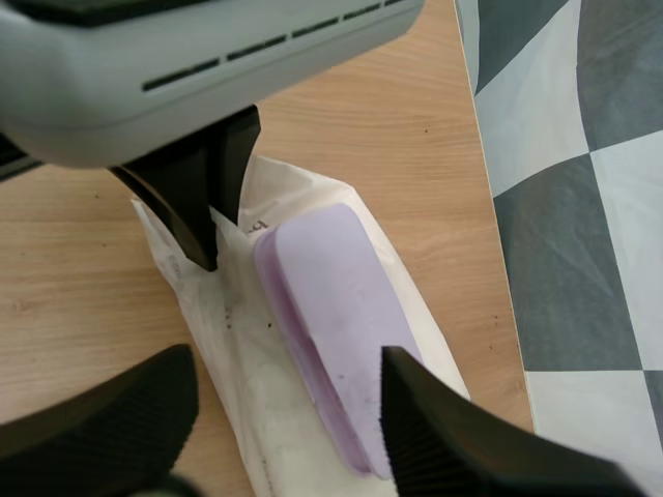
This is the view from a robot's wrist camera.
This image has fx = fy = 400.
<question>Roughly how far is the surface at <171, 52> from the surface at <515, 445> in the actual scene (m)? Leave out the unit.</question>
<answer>0.083</answer>
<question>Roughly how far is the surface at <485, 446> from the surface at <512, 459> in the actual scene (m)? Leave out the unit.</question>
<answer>0.005</answer>
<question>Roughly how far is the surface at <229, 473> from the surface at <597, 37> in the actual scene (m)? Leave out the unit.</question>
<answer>0.380</answer>
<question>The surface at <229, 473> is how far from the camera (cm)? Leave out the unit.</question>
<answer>21.8</answer>
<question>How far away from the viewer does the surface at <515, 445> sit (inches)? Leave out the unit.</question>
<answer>2.6</answer>
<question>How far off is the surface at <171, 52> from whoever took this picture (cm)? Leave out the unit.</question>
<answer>6.1</answer>
